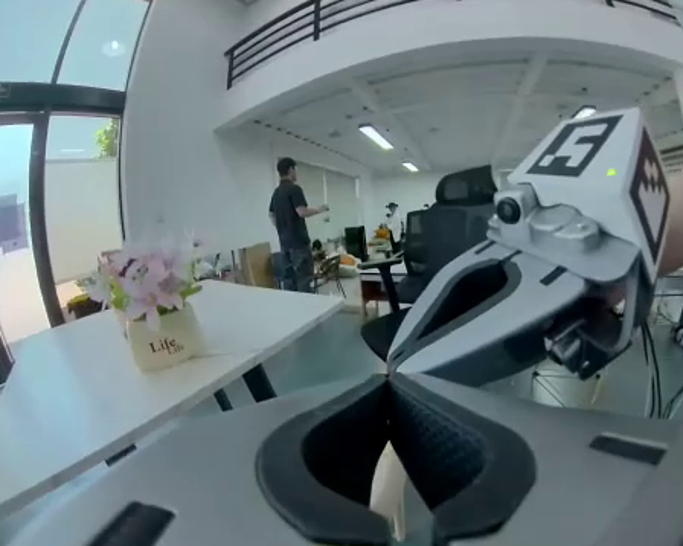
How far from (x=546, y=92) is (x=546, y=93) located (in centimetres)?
2.0

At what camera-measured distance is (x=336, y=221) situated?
5.519 m

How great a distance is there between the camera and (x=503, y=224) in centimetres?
12.2

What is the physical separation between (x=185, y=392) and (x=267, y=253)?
3506mm

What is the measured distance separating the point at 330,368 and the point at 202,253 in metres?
1.304

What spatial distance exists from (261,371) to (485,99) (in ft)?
12.081

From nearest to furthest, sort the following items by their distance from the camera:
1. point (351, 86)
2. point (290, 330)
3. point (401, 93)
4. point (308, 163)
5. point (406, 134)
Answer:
1. point (290, 330)
2. point (351, 86)
3. point (401, 93)
4. point (406, 134)
5. point (308, 163)

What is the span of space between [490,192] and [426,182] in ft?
15.680

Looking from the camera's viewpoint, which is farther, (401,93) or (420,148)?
(420,148)

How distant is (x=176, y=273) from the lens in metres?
0.311

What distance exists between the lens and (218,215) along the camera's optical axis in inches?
113.88

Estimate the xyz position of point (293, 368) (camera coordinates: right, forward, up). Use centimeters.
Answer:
(-34.6, 155.6, -66.1)

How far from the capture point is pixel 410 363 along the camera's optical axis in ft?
0.317

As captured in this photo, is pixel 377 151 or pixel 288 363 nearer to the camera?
pixel 288 363

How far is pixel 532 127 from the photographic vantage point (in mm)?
2612

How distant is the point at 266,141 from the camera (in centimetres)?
340.1

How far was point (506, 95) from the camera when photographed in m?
1.960

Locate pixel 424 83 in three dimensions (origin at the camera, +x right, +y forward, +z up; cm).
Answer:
(88.5, 207.9, 223.9)

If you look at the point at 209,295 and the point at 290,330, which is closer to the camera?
the point at 290,330

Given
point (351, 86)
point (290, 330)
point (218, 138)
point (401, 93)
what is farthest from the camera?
point (218, 138)

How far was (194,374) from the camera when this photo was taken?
11.69 inches

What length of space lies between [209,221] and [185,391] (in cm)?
303.8

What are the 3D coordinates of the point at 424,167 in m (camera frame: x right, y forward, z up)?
(1.947, 4.968, 2.590)
